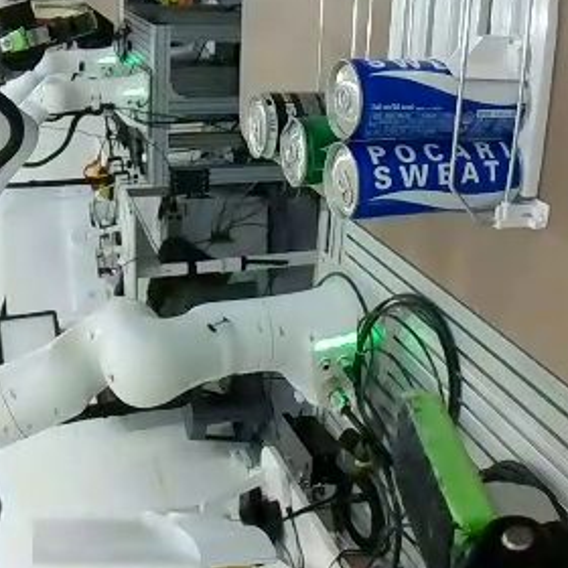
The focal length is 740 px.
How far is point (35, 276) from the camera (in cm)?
307.6
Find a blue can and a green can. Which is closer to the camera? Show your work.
Blue can: at (376, 181), depth ≈ 46.1 cm
Green can: at (309, 136), depth ≈ 53.3 cm
Comparison: 46.1 < 53.3
Closer: blue can
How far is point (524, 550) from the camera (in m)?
0.094
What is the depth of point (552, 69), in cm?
46.8
